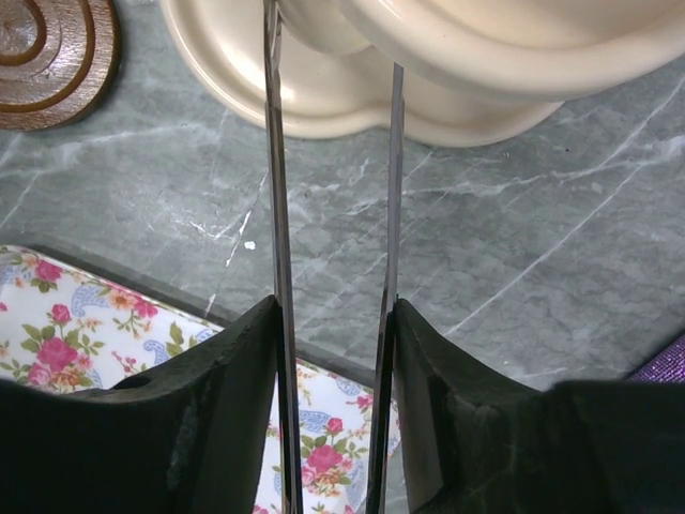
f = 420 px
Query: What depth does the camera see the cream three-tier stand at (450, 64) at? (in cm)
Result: about 10.7 centimetres
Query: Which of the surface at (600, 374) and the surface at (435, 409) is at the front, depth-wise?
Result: the surface at (435, 409)
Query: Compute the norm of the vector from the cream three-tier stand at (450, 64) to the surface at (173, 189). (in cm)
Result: about 20.6 centimetres
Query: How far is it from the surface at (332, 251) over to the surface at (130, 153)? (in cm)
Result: about 13.8 centimetres
